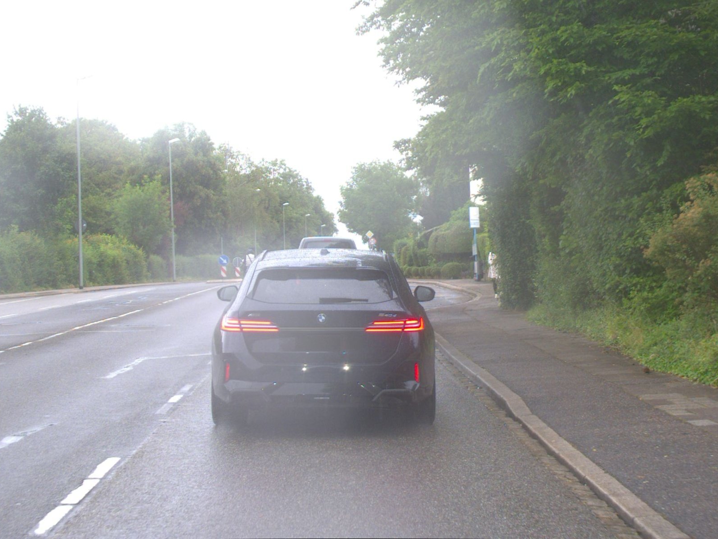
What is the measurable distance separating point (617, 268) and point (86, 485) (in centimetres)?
1202

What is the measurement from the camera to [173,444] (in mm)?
12104

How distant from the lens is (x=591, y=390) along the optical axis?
1499 cm

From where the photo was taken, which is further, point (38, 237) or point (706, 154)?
point (38, 237)

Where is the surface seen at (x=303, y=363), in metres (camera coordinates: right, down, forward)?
(-0.43, 0.71, 11.77)

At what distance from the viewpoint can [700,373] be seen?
1559 cm

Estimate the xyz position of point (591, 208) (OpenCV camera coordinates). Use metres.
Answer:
(3.35, -0.88, 22.13)

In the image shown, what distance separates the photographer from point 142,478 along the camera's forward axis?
33.9 ft

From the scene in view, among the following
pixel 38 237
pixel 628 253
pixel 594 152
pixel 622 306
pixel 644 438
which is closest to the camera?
pixel 644 438

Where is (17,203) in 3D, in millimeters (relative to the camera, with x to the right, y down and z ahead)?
(-16377, -3129, 73572)

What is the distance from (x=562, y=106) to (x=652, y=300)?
4.38 meters

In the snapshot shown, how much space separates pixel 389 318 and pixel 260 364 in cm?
105

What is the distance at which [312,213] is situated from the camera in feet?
38.8

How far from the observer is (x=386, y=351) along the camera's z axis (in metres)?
11.8

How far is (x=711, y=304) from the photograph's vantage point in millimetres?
16518

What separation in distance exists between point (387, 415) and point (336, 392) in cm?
43

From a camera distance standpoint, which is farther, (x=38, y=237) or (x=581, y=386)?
(x=38, y=237)

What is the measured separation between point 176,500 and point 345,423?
2.52 meters

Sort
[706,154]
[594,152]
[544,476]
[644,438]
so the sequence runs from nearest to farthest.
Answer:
[544,476] → [644,438] → [706,154] → [594,152]

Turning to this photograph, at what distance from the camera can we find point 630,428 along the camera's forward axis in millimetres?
12475

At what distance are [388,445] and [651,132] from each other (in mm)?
7462

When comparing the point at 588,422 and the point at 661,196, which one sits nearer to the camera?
the point at 588,422

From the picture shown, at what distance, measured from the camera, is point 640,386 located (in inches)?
608
